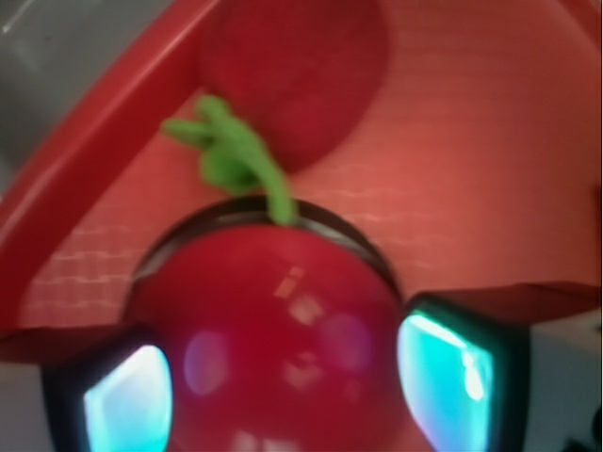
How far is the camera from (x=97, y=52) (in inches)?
4.18

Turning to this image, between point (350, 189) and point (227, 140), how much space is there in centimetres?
5.0

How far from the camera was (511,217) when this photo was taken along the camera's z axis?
0.105 metres

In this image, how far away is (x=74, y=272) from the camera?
9.9 cm

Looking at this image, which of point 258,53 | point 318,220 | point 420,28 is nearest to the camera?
point 258,53

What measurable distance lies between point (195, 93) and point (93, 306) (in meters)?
0.077

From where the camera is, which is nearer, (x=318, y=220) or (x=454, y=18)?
(x=318, y=220)

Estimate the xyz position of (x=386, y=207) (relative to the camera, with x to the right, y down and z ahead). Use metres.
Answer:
(0.033, -0.008, 0.103)

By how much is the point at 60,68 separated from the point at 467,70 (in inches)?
5.83

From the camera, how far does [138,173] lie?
0.100 metres

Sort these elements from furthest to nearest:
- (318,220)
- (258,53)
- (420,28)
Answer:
(420,28)
(318,220)
(258,53)

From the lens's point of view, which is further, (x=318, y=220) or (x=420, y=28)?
(x=420, y=28)

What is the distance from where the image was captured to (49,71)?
0.348ft

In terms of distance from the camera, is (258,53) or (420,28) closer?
(258,53)

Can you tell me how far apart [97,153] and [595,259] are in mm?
178

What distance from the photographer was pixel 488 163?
4.14 inches

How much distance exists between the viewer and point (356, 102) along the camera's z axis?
69 mm

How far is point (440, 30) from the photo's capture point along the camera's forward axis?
4.15 inches

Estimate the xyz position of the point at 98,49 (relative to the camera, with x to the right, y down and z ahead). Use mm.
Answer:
(-68, -66, 106)

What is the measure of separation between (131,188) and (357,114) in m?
0.074

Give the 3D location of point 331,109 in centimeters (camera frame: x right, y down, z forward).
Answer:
(1.0, -2.6, 6.7)

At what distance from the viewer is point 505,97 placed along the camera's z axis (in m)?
0.106

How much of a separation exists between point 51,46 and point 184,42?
66mm
